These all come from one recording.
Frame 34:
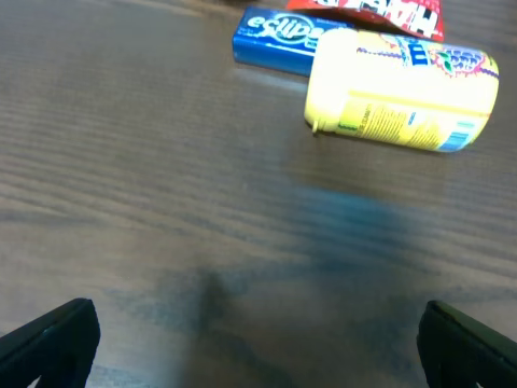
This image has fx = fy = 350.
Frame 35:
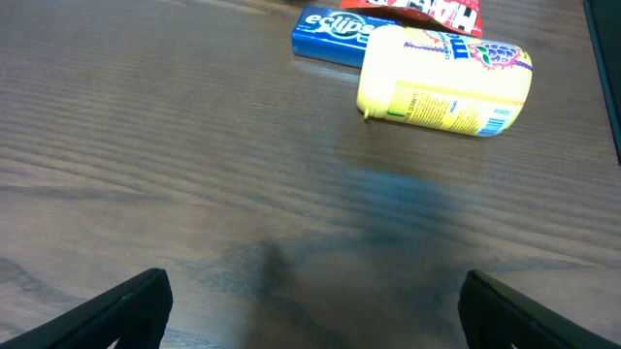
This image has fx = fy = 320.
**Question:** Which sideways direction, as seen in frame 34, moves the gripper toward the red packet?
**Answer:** right

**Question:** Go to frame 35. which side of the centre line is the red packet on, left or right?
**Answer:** right

